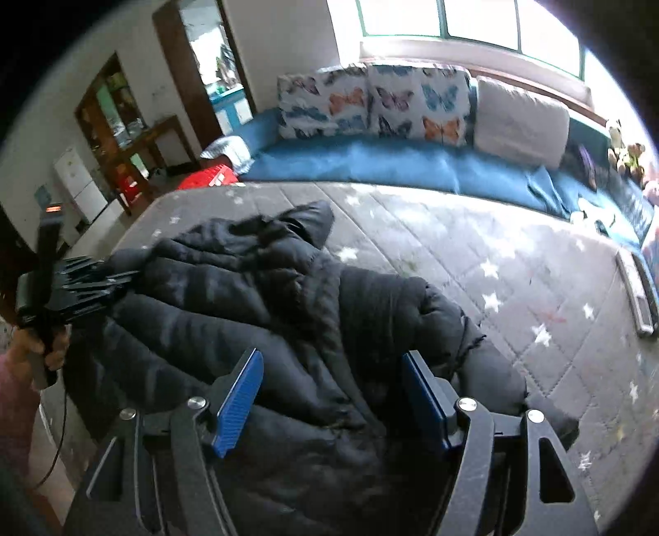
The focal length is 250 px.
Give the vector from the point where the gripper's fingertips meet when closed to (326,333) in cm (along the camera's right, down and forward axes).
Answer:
(-0.4, -0.3, 3.5)

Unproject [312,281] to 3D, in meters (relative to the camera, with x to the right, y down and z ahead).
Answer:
(-0.013, -0.001, 0.185)

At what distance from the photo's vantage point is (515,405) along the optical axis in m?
0.108

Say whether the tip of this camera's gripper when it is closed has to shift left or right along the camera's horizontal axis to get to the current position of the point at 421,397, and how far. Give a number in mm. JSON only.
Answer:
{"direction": "right", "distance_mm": 33}

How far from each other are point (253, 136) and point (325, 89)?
0.456m

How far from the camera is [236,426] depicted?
0.075m

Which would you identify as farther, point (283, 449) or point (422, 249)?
point (422, 249)

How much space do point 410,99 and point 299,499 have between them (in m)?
1.370

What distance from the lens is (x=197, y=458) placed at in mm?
45

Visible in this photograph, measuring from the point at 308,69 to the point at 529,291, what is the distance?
1.580 metres

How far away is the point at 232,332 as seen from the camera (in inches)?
6.76

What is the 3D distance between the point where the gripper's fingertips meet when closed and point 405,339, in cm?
4.8

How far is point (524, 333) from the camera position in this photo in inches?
7.59

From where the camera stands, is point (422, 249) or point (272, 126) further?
point (272, 126)

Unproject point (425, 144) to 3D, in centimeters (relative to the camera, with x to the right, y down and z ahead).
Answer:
(42.5, -61.9, 96.0)

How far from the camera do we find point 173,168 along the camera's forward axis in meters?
2.075

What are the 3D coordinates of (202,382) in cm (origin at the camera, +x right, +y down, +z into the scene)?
(-9.1, 7.0, 15.3)

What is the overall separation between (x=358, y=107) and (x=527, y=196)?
0.905m

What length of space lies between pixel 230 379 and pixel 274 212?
28.2 cm

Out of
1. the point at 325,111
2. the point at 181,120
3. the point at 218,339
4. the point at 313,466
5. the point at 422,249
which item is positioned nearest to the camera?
the point at 313,466

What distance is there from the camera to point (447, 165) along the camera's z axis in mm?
818

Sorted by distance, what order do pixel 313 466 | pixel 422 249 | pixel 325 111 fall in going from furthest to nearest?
pixel 325 111
pixel 422 249
pixel 313 466

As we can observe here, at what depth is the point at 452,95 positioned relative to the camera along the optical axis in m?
0.834

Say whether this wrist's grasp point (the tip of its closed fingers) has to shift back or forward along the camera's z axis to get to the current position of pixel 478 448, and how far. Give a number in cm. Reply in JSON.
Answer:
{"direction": "back", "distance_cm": 8.1}

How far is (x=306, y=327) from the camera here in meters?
0.172

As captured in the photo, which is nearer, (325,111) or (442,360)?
(442,360)

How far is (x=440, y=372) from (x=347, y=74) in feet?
4.525
